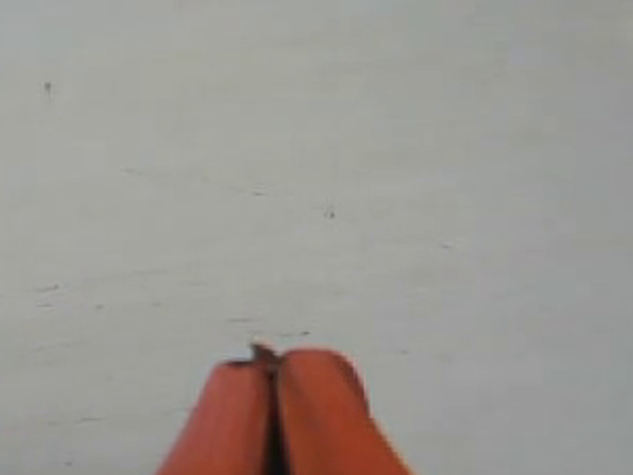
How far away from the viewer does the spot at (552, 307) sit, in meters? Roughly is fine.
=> approx. 0.39 m
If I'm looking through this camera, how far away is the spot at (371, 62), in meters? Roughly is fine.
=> approx. 0.52 m
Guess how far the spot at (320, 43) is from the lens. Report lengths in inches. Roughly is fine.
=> approx. 21 in
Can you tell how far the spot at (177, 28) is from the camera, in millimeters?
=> approx. 562 mm
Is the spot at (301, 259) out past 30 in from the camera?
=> no
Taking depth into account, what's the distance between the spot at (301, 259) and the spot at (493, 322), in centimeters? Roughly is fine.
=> approx. 8 cm
